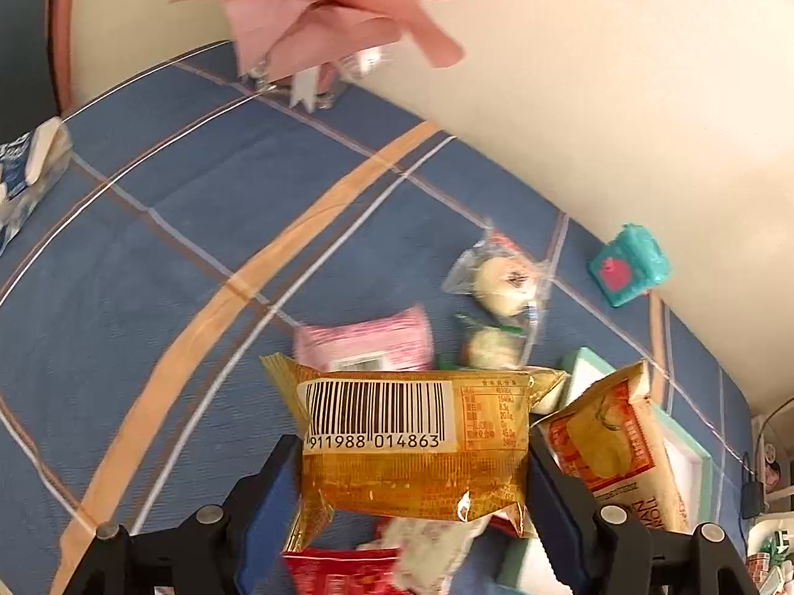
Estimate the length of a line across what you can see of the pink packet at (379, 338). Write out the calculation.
True size ~ 10.1 cm
Endpoints: (294, 340), (432, 338)
Size in the image = sqrt((432 - 294)**2 + (340 - 338)**2) = 138 px
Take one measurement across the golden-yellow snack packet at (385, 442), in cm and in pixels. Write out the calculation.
True size ~ 6.9 cm
Endpoints: (302, 452), (529, 425)
Size in the image = sqrt((529 - 302)**2 + (452 - 425)**2) = 229 px
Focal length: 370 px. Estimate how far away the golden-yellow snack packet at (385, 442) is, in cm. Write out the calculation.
Depth = focal length * true size / size in the image = 370 * 6.9 / 229 = 11.1 cm
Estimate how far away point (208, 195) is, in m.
0.28
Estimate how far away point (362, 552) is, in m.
0.19
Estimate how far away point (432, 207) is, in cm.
37.4
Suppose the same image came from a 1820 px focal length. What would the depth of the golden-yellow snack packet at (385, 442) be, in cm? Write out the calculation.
Depth = focal length * true size / size in the image = 1820 * 6.9 / 229 = 54.8 cm
